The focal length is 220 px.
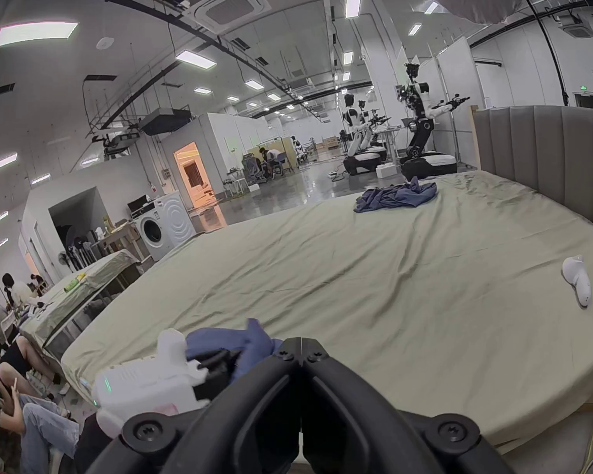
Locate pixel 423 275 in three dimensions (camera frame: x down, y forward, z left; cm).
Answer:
(7.8, 41.3, -26.7)

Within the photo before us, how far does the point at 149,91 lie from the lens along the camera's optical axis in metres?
5.521

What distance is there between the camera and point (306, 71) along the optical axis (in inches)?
259.03

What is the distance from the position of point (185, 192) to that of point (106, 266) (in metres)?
6.852

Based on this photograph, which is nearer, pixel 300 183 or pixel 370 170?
pixel 370 170

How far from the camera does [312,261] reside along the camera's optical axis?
619 mm

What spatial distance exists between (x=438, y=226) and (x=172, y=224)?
3.099m

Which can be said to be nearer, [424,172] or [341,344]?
[341,344]

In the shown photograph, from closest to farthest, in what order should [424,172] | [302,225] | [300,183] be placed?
[302,225]
[424,172]
[300,183]

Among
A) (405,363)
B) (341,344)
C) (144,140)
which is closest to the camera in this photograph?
(405,363)

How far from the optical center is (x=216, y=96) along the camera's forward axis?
22.091 ft

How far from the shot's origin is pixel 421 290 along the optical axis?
37.4 centimetres

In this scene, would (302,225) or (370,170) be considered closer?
(302,225)

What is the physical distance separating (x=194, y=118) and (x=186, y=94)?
1.108 meters

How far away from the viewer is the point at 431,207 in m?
0.699

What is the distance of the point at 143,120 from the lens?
5.216m

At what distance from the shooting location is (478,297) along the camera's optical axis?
0.300m

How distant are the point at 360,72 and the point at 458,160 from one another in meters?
5.432

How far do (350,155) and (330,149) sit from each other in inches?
130.47

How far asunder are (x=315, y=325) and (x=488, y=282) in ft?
1.163

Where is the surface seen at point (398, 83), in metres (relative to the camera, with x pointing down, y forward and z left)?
(-4.103, 4.557, -2.636)

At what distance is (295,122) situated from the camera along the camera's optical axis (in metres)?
7.105

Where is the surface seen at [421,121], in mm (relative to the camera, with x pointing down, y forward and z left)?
(-1389, 2137, -1465)
